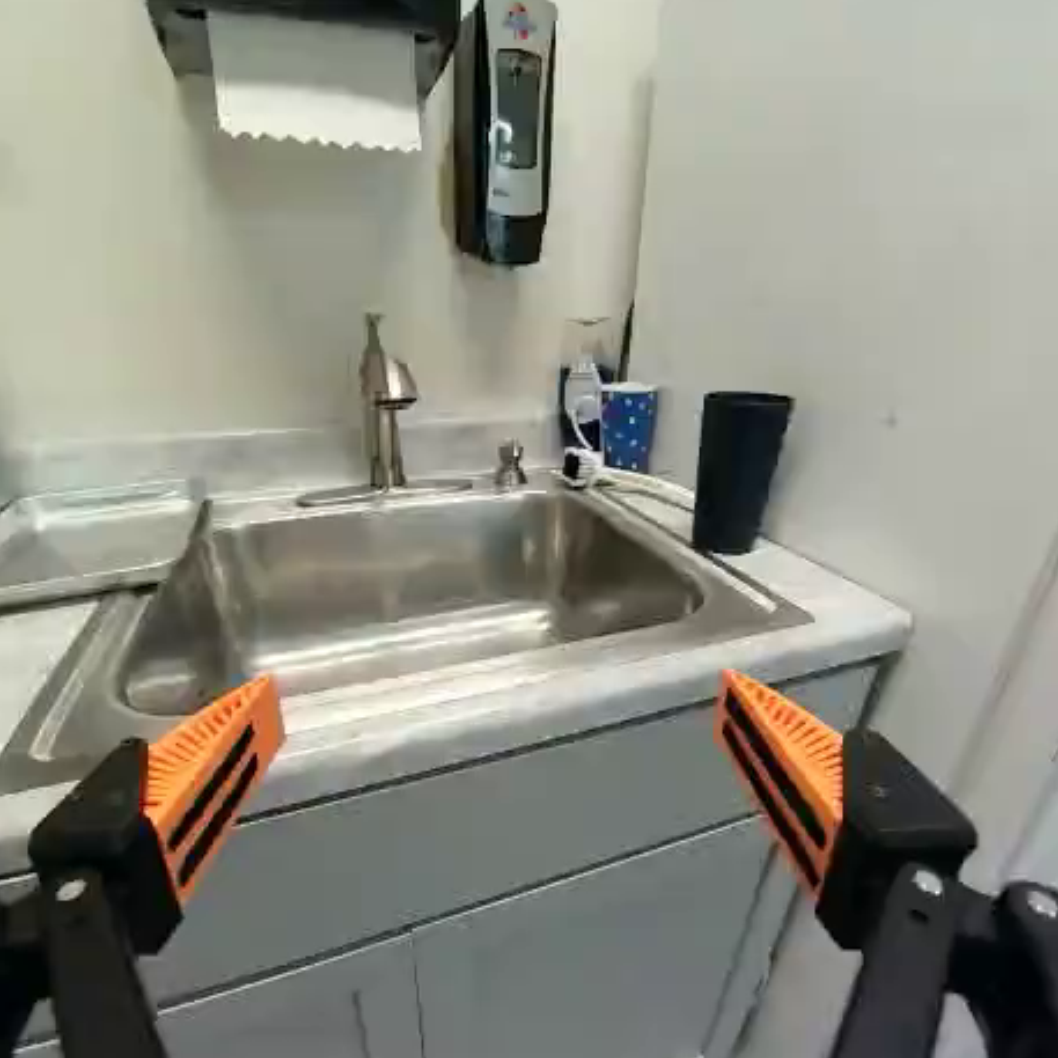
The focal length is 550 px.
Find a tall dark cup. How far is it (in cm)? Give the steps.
Location: (737, 468)
Edge pixels: (698, 469), (774, 476)
Size in the image = sqrt((774 - 698)**2 + (476 - 469)**2) = 76 px
Actual size ~ 7.9 cm
Depth = focal length * actual size / size in the image = 550 * 7.9 / 76 = 57.2 cm
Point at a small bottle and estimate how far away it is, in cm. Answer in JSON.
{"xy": [582, 366], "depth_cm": 88.4}
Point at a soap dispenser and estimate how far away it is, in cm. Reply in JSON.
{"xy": [505, 126], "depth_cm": 70.2}
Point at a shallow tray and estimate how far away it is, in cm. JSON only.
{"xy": [56, 547], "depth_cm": 67.5}
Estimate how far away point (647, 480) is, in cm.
81.2
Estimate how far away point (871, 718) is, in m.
0.547
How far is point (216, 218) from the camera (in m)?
0.722
